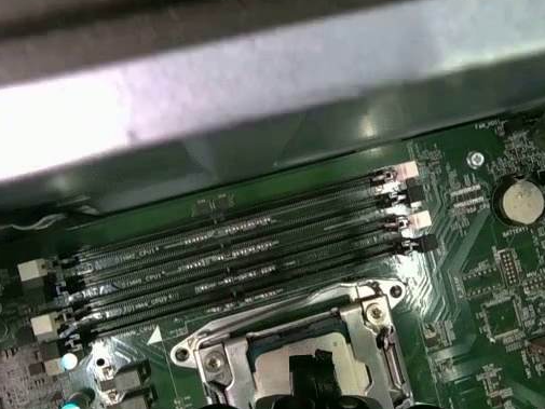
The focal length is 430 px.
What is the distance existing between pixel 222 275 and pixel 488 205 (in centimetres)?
12.3

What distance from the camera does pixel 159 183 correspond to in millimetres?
164

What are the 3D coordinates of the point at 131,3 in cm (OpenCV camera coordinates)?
(-1.0, -1.5, 3.2)

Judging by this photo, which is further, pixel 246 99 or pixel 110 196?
pixel 110 196

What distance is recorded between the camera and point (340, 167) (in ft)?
0.603

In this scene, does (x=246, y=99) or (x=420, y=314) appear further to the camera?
(x=420, y=314)

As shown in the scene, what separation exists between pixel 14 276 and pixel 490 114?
8.39 inches

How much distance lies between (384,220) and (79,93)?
163 mm

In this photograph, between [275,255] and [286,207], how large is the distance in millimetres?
20

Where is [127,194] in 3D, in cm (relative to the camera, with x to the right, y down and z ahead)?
(-5.7, -0.4, 17.0)

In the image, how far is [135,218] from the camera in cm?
17.7

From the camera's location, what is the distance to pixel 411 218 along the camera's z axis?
0.170 metres

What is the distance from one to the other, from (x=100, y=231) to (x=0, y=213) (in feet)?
0.140

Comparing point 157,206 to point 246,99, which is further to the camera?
point 157,206

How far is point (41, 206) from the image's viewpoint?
5.86 inches

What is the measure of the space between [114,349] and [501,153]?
0.189 meters

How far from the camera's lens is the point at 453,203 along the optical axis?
0.621ft

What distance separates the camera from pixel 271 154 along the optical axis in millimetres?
143

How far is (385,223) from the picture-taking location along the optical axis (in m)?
0.182

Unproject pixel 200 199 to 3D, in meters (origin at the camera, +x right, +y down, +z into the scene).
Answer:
(-0.030, -0.002, 0.179)

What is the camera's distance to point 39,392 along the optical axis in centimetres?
17.3
